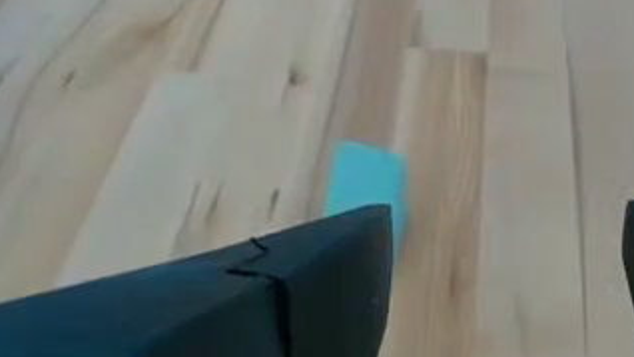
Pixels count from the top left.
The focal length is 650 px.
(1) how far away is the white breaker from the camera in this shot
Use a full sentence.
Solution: This image doesn't seem to have a white breaker in it.
(2) Where in the image can you see a pale cyan block?
Solution: (365, 180)
(3) What is the distance between the camera and the surface at (72, 266)? Tell me briefly.
Solution: 11.9 in or so.
(4) Along the viewing direction, how far away is the surface at (395, 60)? Tell me briefly.
Solution: Maybe 13.7 in.
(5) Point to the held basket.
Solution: No held basket in view, so I can't say.
